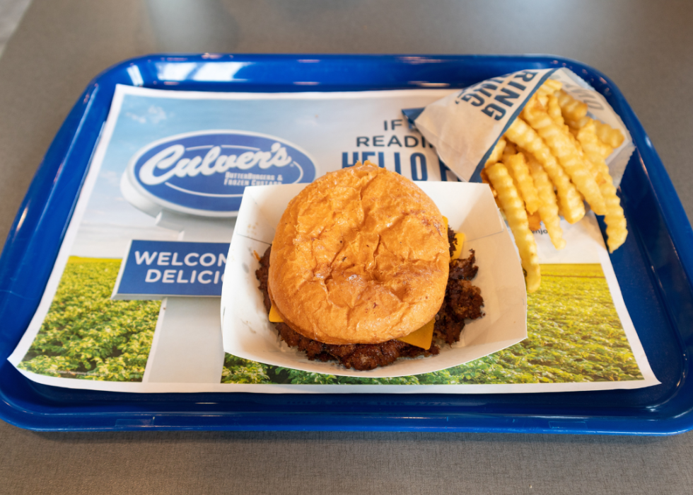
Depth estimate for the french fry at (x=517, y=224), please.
27.7 cm.
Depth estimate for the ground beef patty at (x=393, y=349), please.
23.2 cm.
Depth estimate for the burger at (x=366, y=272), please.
22.6 cm.
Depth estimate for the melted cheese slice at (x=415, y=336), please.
23.7 cm.
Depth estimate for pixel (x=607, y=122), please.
32.0 cm.
